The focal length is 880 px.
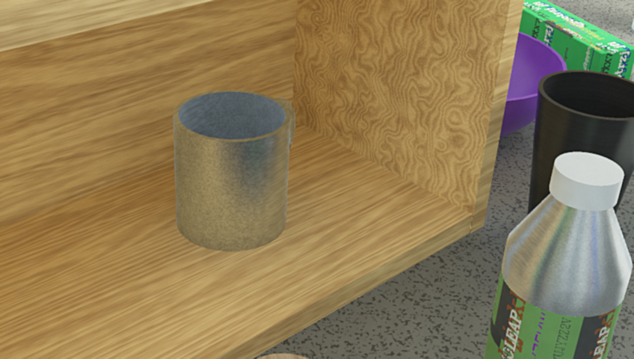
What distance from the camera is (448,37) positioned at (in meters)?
0.575

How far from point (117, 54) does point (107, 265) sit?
139mm

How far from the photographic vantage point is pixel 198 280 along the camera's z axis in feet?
1.731

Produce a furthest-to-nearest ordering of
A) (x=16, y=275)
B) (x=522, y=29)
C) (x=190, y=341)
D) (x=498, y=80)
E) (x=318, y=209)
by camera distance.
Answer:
1. (x=522, y=29)
2. (x=318, y=209)
3. (x=498, y=80)
4. (x=16, y=275)
5. (x=190, y=341)

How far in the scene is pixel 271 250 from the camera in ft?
1.830

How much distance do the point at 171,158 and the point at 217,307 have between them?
17.0cm

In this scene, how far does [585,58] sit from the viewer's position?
0.852 metres

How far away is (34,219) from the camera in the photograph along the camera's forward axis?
574mm

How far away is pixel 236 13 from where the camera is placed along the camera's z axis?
2.073 feet

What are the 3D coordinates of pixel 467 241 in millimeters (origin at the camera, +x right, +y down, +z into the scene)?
(103, 43, 607)

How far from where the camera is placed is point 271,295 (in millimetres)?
519

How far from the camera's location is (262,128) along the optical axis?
1.912 ft

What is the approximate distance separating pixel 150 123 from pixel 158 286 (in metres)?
0.142

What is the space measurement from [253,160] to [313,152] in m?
0.152

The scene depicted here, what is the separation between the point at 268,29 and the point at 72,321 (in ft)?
0.900

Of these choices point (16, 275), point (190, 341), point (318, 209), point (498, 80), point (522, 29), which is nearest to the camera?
point (190, 341)

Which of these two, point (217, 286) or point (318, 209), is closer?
point (217, 286)

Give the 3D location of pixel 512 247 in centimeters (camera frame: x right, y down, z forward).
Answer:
(9.1, 3.2, 41.2)

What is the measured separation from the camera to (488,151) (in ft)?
1.928

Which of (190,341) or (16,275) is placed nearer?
(190,341)

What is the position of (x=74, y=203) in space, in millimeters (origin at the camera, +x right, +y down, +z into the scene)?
(-163, 16, 593)

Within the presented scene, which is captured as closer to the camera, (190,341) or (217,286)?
(190,341)

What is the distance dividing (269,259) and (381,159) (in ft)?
0.484
